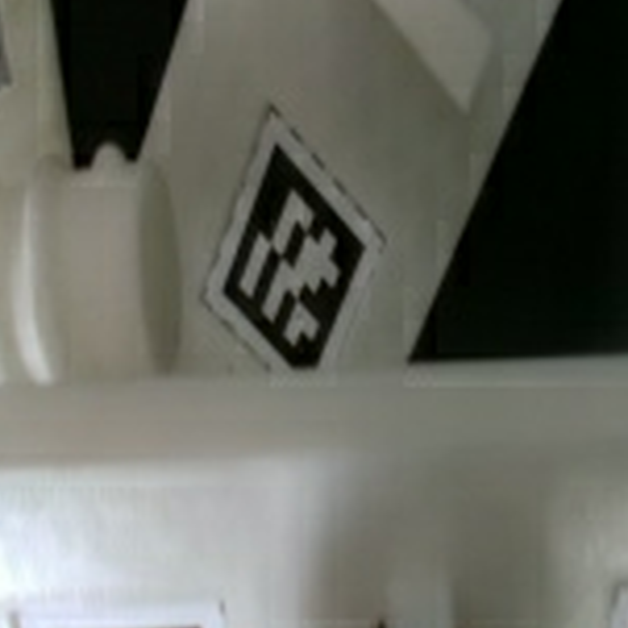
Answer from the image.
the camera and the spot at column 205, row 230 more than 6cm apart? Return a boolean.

true

